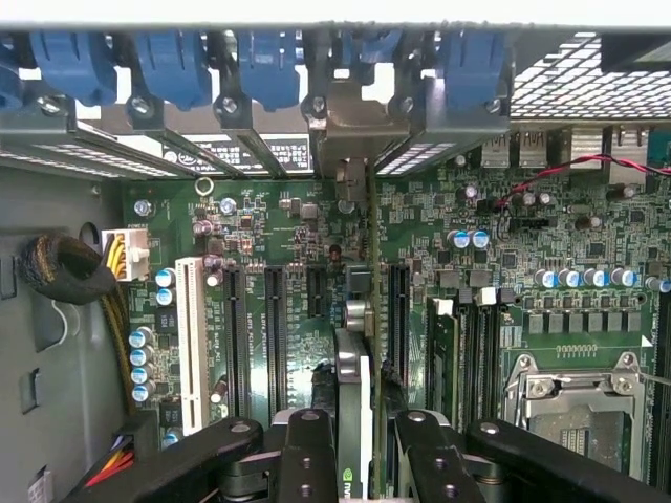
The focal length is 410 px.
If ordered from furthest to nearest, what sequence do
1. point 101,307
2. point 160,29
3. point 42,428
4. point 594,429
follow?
point 594,429
point 101,307
point 42,428
point 160,29

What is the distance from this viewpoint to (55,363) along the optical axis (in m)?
0.164

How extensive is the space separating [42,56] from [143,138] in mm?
45

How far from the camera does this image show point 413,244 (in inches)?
8.26

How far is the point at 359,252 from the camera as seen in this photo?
209 mm

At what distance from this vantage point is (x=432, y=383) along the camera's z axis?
21.5cm

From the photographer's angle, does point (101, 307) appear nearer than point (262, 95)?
No

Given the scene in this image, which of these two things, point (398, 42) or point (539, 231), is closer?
point (398, 42)

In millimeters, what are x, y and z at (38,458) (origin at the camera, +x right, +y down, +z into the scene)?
(-112, 76, 154)

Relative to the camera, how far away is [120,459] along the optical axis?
0.606 feet

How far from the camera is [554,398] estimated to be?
21.4 centimetres

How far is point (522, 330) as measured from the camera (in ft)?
0.705

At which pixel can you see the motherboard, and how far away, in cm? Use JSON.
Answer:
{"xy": [273, 225], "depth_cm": 20.7}

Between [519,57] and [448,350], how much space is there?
12.9cm

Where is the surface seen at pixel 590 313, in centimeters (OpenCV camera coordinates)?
(13.1, 2.9, 20.9)

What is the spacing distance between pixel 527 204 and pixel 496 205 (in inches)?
0.75

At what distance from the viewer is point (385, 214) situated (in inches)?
8.20

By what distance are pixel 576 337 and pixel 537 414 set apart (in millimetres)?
45
